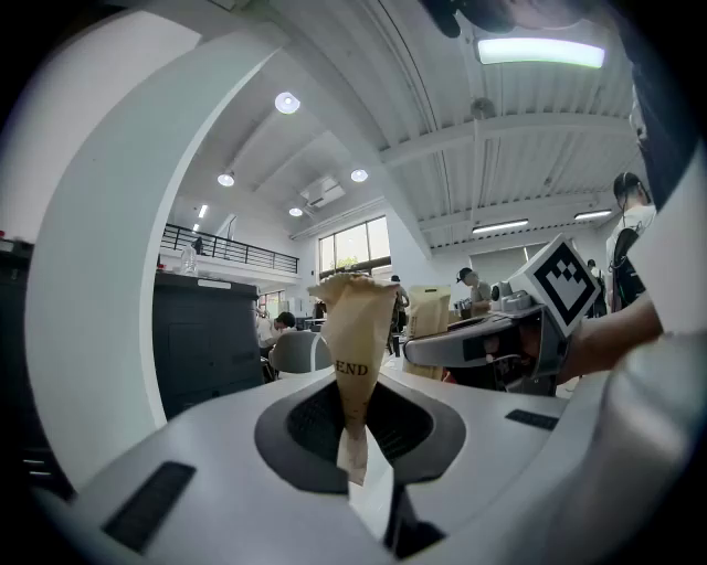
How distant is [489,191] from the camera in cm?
207.2

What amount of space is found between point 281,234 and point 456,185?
662.1cm

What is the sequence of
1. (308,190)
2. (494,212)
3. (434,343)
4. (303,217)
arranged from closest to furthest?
1. (434,343)
2. (494,212)
3. (308,190)
4. (303,217)

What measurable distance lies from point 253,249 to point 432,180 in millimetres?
5949

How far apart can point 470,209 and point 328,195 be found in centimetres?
454.5

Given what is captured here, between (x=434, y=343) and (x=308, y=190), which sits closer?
(x=434, y=343)

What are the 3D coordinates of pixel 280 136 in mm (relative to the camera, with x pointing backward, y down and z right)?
(-3236, -3802, -1861)

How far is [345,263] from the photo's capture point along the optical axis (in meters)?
6.37

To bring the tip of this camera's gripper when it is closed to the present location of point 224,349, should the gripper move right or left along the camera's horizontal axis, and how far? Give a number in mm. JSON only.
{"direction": "left", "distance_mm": 518}

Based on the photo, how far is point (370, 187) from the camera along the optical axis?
5.17 m

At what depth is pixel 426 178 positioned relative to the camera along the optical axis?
1.99 meters

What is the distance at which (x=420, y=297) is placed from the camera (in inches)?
6.76

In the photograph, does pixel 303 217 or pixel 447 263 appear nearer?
pixel 447 263

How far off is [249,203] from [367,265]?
16.177ft

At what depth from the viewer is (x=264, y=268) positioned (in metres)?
5.85

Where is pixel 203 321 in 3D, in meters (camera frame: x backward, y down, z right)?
(-0.493, 0.139, -0.554)

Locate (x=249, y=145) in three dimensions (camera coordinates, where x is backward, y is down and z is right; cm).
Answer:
(-327.2, -375.4, -278.4)

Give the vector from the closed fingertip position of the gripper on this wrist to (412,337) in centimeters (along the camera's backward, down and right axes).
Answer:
(-5.4, 0.2, 5.4)

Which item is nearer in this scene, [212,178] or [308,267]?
[212,178]

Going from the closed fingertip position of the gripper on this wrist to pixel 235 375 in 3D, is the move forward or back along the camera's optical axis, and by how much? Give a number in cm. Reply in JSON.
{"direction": "forward", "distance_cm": 45.1}

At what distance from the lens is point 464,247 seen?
163.96 inches

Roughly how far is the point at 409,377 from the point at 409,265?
201.93 inches

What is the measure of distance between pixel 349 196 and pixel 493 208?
4588 millimetres

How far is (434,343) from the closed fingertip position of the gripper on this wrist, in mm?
70

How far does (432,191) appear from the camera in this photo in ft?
7.43

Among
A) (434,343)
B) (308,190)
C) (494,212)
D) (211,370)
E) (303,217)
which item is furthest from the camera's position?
(303,217)

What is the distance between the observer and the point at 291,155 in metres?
3.88
